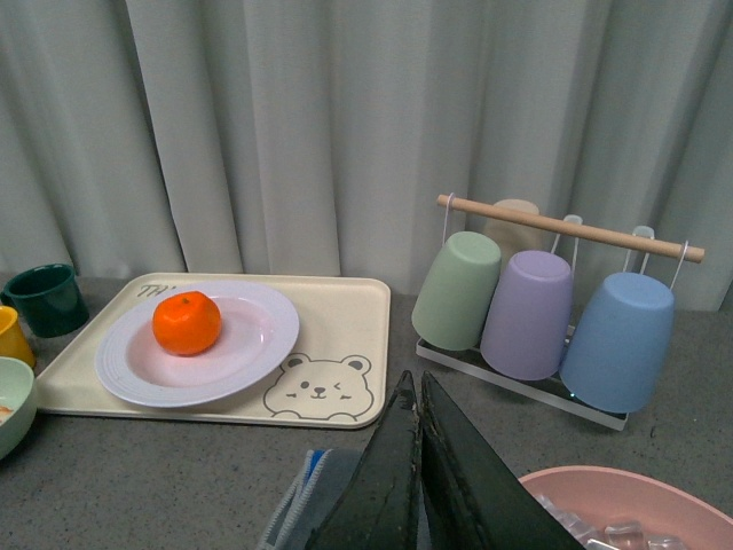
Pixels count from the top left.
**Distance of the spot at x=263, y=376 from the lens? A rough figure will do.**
46 cm.

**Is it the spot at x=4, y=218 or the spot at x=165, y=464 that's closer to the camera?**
The spot at x=165, y=464.

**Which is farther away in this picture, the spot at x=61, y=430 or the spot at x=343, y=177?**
The spot at x=343, y=177.

